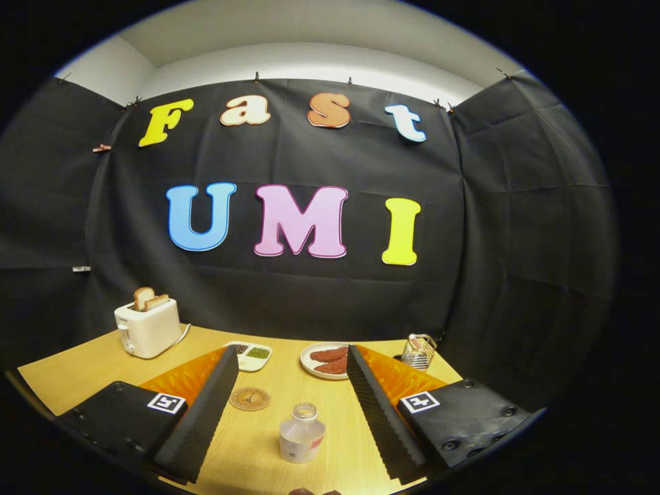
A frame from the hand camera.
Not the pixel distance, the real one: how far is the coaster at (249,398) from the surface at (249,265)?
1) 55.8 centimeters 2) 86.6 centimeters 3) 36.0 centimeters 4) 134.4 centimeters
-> 1) 55.8 centimeters
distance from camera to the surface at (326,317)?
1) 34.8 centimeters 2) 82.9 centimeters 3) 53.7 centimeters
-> 2) 82.9 centimeters
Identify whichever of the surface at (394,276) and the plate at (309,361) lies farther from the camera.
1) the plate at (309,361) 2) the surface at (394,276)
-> 2) the surface at (394,276)
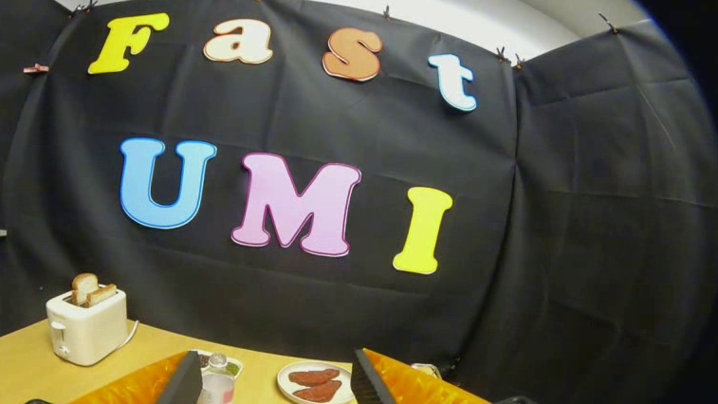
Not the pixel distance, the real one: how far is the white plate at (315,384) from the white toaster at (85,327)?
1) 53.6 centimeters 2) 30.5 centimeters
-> 1) 53.6 centimeters
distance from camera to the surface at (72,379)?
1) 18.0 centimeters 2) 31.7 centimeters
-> 2) 31.7 centimeters
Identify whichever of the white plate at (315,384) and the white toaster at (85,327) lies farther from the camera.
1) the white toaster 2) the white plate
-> 2) the white plate
